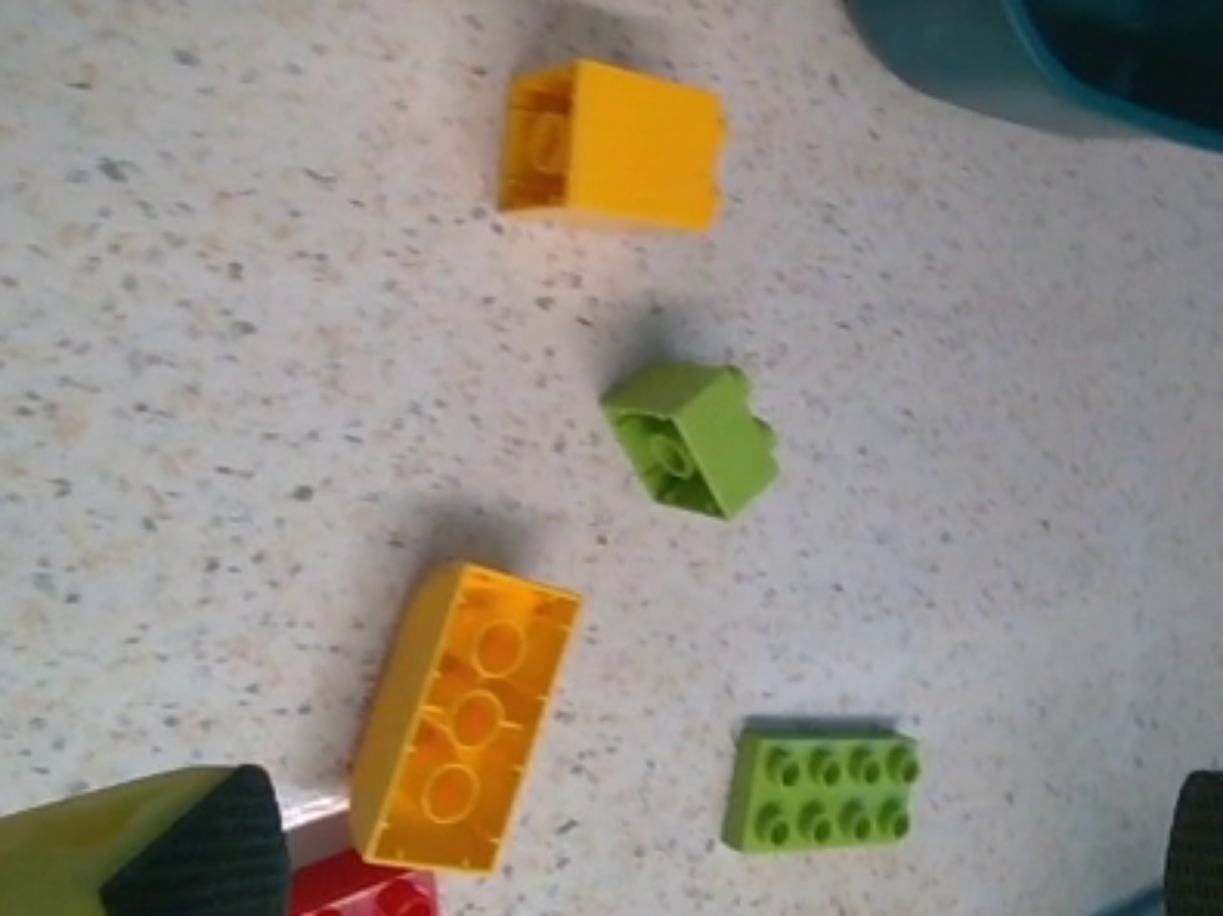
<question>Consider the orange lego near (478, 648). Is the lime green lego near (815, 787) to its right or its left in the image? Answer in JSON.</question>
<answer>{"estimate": "right"}</answer>
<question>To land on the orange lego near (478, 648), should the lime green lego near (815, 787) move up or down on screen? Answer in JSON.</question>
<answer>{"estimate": "up"}</answer>
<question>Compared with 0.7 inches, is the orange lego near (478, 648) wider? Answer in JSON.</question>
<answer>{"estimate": true}</answer>
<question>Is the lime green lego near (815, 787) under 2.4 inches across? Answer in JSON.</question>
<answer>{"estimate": true}</answer>
